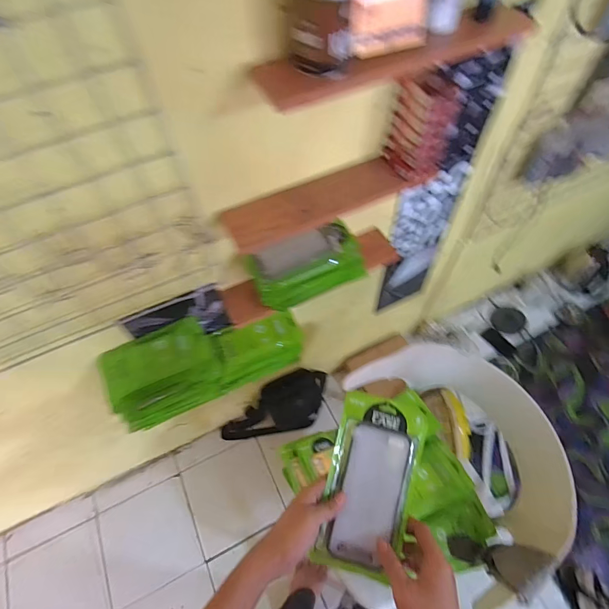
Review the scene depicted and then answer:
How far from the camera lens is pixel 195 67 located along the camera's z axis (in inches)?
17.93

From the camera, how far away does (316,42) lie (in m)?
0.436

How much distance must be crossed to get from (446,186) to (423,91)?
380mm

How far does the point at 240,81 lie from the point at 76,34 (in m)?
0.189

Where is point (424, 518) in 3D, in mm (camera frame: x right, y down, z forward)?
(258, 462, 806)

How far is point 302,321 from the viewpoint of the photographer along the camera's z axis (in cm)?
120.4

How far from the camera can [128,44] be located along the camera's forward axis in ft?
1.323

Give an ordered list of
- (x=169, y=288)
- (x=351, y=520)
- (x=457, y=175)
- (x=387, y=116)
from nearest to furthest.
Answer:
(x=351, y=520)
(x=387, y=116)
(x=169, y=288)
(x=457, y=175)

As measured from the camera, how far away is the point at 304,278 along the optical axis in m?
0.729

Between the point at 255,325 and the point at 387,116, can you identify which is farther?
the point at 255,325

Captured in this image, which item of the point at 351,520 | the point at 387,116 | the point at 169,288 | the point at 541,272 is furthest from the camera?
the point at 541,272

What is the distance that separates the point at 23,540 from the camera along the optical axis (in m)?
1.232

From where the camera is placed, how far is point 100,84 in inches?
16.49

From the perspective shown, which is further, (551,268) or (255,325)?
(551,268)

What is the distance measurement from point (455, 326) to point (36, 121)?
1422 millimetres

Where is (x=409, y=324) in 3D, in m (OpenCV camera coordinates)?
(0.412, 0.080, 1.469)

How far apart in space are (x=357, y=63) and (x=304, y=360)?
100.0cm

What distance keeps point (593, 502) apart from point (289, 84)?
63.08 inches

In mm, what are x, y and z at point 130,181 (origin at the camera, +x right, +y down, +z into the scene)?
(-241, -170, 517)

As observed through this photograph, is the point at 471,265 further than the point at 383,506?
Yes

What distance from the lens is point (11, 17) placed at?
0.352 m

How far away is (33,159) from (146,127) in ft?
0.441

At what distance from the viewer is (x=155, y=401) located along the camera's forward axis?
0.827 m
